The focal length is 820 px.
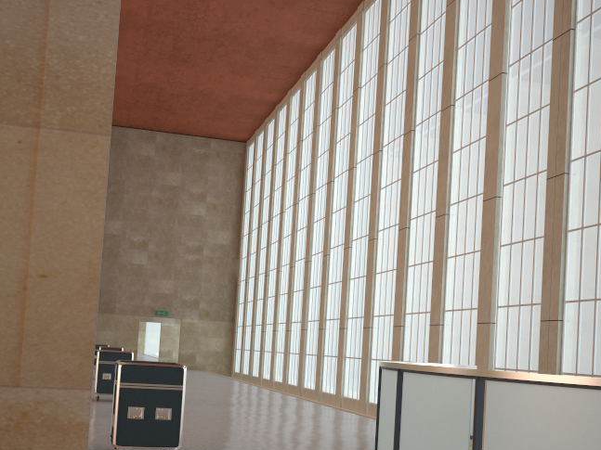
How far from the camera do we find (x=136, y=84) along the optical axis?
167 ft

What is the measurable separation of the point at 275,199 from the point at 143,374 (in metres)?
39.4

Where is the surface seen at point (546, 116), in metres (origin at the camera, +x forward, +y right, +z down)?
(21.04, 6.22, -2.73)

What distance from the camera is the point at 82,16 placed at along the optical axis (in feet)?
22.6

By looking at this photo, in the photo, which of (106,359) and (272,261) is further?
(272,261)

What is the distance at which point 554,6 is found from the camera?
2105cm

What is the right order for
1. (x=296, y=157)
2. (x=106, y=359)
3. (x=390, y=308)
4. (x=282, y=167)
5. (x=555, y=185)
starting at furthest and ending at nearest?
(x=282, y=167), (x=296, y=157), (x=390, y=308), (x=106, y=359), (x=555, y=185)

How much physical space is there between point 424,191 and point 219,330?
3513 cm

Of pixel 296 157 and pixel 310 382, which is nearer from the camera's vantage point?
pixel 310 382

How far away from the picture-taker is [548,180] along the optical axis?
20282 mm

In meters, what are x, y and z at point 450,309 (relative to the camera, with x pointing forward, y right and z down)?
(25.26, 4.63, 2.61)

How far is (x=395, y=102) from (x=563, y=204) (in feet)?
44.5

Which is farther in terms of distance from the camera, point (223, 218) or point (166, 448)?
point (223, 218)

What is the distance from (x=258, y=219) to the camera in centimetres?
5562

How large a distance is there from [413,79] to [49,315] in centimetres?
2501

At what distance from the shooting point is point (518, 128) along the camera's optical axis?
22.4 metres

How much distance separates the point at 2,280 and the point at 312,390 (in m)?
33.7

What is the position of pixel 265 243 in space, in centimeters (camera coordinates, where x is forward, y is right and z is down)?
(5353, -229, 123)

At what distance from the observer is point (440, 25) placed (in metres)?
28.4

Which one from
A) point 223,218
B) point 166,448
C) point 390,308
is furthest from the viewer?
point 223,218

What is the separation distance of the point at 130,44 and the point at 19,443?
131ft

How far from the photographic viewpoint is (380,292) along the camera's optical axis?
3140 centimetres

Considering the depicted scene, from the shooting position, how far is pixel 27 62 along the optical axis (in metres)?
6.76
